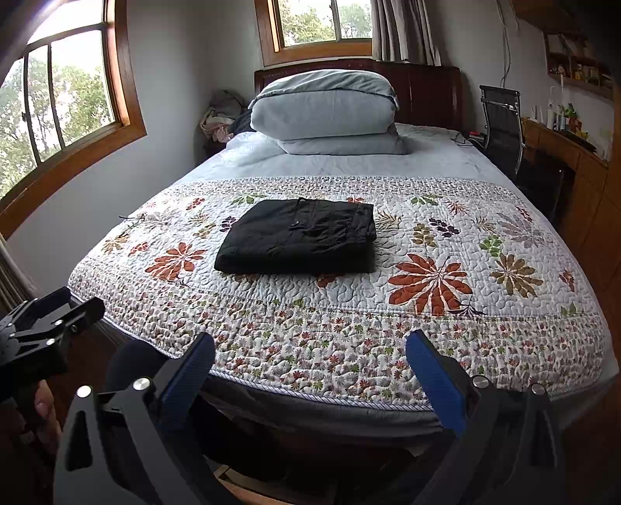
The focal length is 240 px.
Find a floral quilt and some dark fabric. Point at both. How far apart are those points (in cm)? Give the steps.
Floral quilt: at (473, 269), depth ≈ 41.0 cm
Dark fabric: at (300, 235), depth ≈ 46.2 cm
Difference across the image ≈ 36.1 cm
Depth difference = 46.2 − 41.0 = 5.2 cm
Distance = √(difference across the image² + depth difference²) = √(36.1² + 5.2²) = 36.5 cm
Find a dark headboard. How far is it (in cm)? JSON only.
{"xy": [427, 91], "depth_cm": 137.5}
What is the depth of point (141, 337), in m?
0.41
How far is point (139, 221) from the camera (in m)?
0.77
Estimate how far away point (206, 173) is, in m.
1.12
